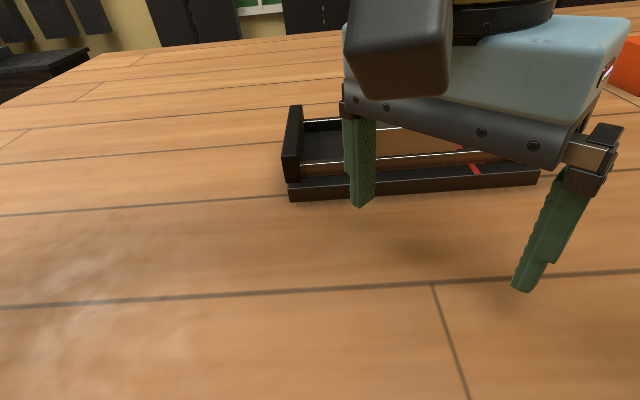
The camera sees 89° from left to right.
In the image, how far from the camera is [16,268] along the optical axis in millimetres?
289

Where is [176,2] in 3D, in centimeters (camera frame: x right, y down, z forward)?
(-116.3, -160.0, 265.3)

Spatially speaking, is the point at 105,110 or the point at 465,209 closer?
the point at 465,209

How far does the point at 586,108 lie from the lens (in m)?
0.130

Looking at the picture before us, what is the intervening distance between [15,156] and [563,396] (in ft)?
2.173

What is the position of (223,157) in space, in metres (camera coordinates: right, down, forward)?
(-0.122, -0.054, 0.414)

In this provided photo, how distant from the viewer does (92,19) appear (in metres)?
2.735

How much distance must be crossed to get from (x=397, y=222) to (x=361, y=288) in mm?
79

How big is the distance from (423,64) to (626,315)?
23.7 cm

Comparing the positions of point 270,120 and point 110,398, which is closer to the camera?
point 110,398

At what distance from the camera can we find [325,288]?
243mm

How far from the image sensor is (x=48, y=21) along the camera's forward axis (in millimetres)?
2743

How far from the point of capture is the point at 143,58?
0.890 m

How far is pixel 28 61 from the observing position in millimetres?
2260

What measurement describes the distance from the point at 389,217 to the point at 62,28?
3653 millimetres

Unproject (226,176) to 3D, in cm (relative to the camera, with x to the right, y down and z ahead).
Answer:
(-10.8, -2.7, 37.8)

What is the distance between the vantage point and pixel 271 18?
2930mm

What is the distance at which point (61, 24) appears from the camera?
2.757 metres

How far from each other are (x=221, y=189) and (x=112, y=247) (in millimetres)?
115

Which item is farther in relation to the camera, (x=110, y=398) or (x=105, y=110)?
(x=105, y=110)

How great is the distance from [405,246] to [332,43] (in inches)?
28.18

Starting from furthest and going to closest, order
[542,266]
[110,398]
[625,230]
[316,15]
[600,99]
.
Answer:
1. [316,15]
2. [600,99]
3. [625,230]
4. [110,398]
5. [542,266]

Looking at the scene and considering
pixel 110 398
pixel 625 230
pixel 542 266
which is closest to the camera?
pixel 542 266
